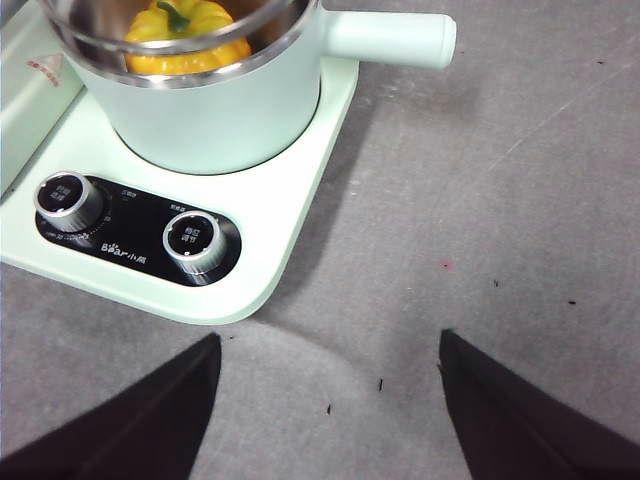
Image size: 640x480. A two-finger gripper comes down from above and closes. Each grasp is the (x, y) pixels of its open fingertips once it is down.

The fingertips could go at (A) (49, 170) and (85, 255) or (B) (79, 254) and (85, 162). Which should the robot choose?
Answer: A

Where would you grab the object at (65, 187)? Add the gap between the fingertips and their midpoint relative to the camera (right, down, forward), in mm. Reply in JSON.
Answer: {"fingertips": [[15, 202], [134, 213]], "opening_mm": 77, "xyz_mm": [-159, -19, 284]}

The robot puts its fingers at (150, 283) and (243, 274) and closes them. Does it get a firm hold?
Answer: No

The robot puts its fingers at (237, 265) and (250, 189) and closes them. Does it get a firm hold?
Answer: No

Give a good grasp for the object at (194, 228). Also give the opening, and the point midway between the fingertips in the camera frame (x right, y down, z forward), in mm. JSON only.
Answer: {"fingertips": [[149, 229], [251, 260]], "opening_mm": 67, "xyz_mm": [-78, 4, 274]}

